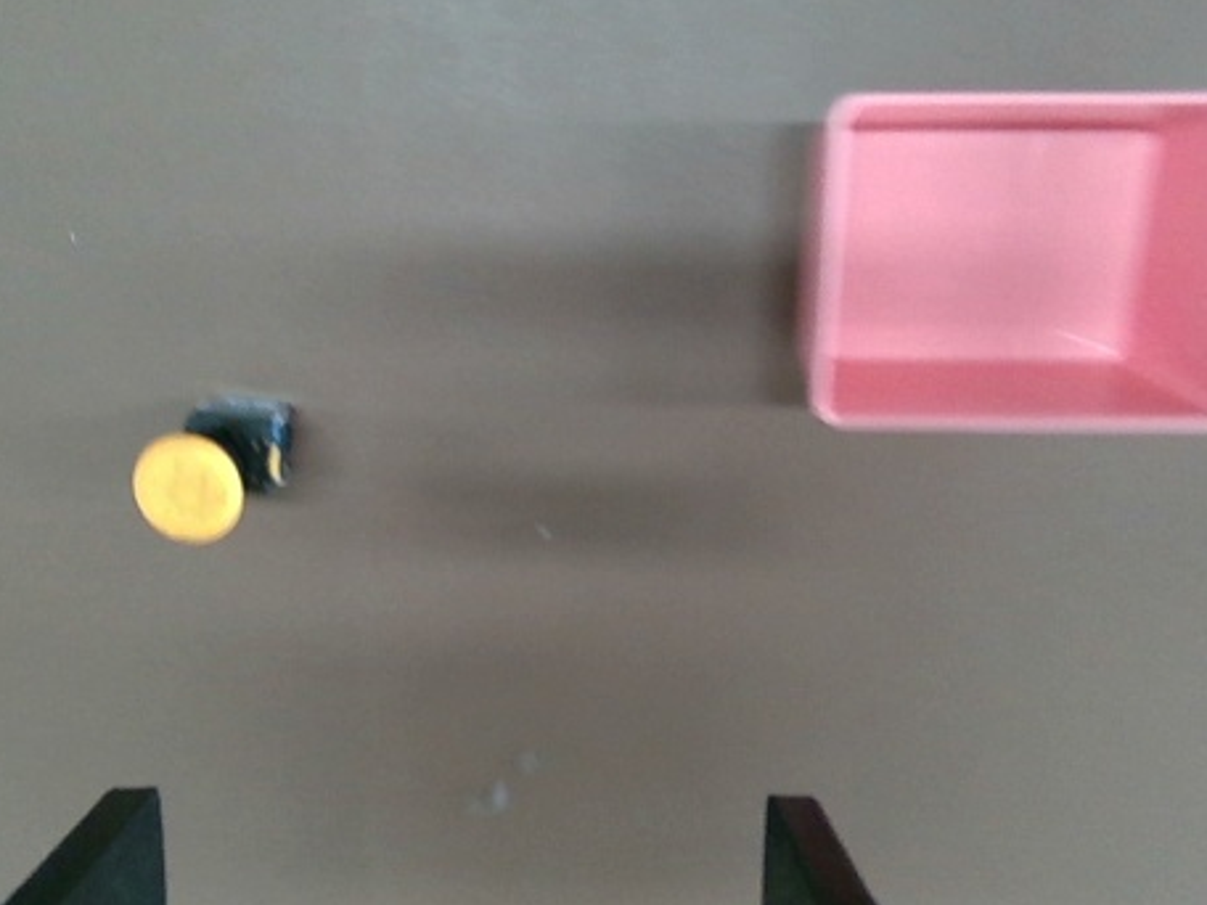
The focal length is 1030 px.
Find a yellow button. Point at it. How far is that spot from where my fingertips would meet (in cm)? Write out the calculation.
Where the fingertips would meet: at (473, 821), depth ≈ 16.4 cm
Yellow button: at (191, 496), depth ≈ 36.2 cm
Forward = object depth − fingertip depth = 36.2 − 16.4 = 19.8 cm
Right of the fingertips ≈ -11.3 cm
Down from the fingertips ≈ -4.3 cm
Distance = √(forward² + right² + down²) = √(19.8² + (-11.3)² + (-4.3)²) = 23.2 cm
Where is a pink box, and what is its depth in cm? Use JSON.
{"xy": [1038, 260], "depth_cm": 40.3}
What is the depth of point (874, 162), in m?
0.394
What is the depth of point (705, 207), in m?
0.404
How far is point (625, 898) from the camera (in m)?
0.493
